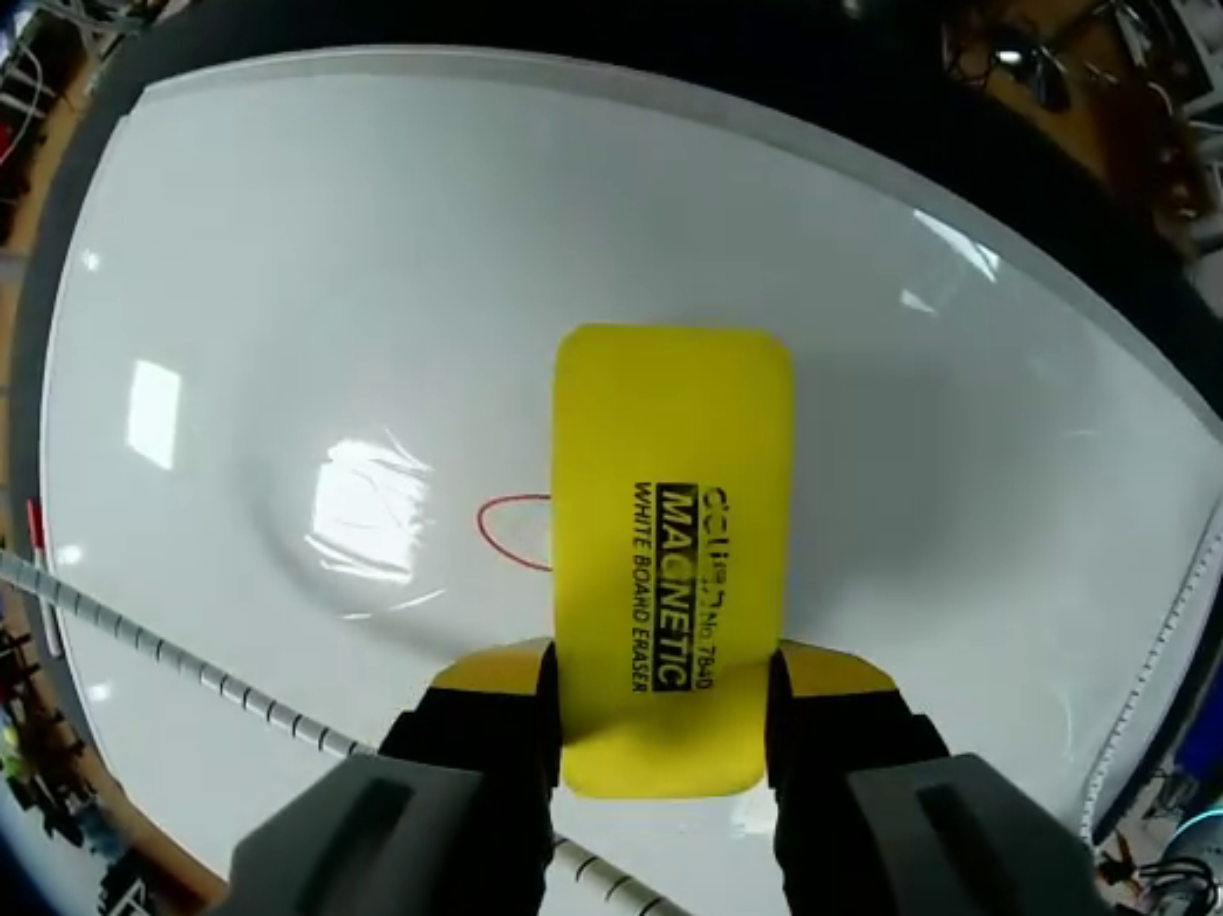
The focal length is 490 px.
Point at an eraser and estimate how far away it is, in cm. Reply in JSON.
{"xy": [671, 481], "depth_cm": 8.8}
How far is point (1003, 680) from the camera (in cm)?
16.7
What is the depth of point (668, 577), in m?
0.087
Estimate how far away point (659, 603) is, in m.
0.087
